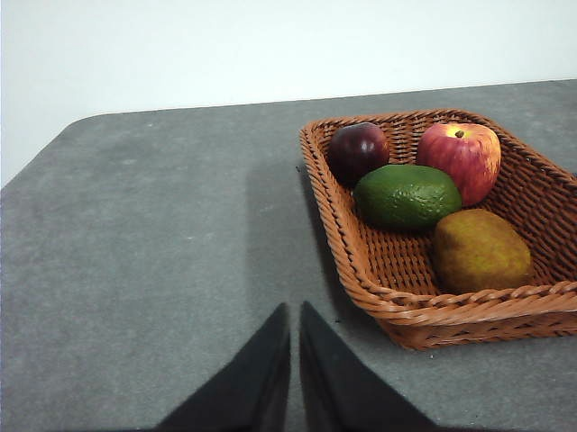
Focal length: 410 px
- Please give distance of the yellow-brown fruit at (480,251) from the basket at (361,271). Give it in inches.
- Around 3.3 in
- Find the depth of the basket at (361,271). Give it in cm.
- Around 22.3 cm
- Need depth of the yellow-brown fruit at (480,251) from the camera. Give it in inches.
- Around 10.0 in
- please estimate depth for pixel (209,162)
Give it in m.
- Around 0.509 m
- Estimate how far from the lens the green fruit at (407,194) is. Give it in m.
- Around 0.316 m
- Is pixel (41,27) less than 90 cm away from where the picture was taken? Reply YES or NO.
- YES
